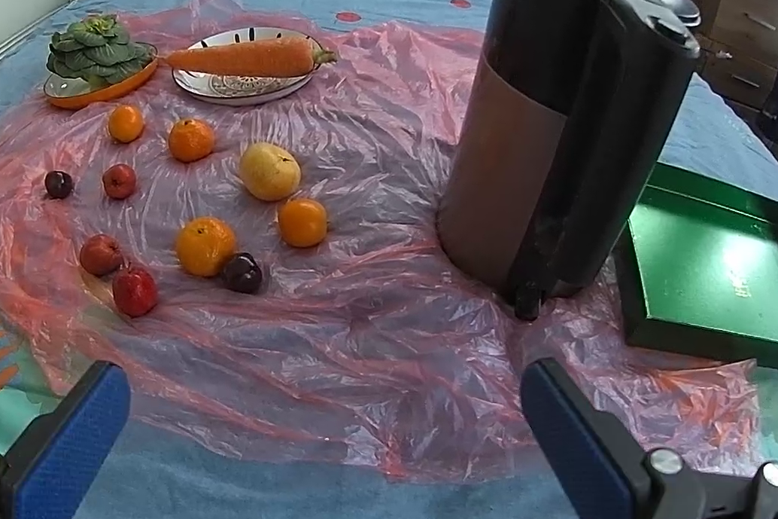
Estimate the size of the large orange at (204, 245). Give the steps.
True size: about 4.6 cm
Opposite edges: (185, 270), (222, 222)
Apparent size = sqrt((222 - 185)^2 + (270 - 222)^2) = 61 px
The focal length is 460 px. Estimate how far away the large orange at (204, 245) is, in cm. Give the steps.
Depth = focal length * true size / apparent size = 460 * 4.6 / 61 = 34.7 cm
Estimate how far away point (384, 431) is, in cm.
25.0
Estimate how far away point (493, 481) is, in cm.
22.5
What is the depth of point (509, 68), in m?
0.24
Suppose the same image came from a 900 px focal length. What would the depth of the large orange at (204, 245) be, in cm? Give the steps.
Depth = focal length * true size / apparent size = 900 * 4.6 / 61 = 67.9 cm
